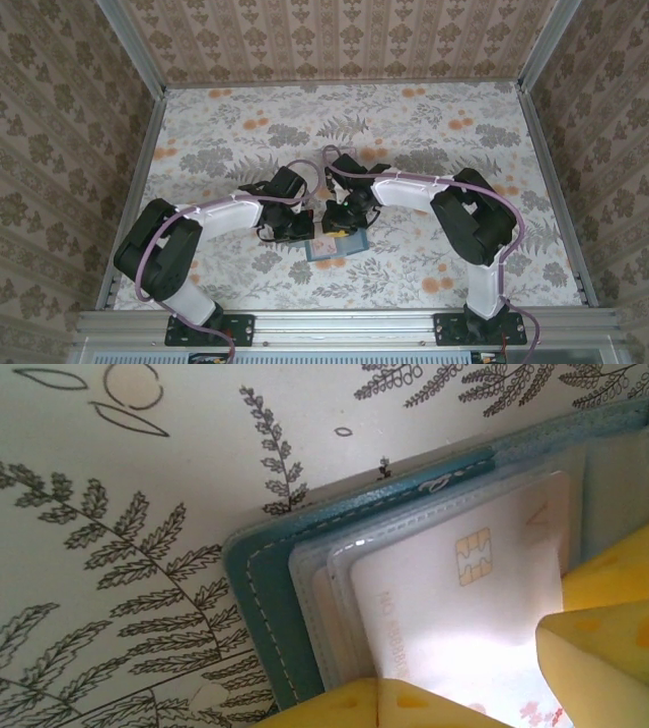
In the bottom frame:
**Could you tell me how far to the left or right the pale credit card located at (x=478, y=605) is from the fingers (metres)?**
Just about 0.022 m to the right.

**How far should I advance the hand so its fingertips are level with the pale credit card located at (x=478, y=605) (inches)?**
The pale credit card located at (x=478, y=605): 0.4 in.

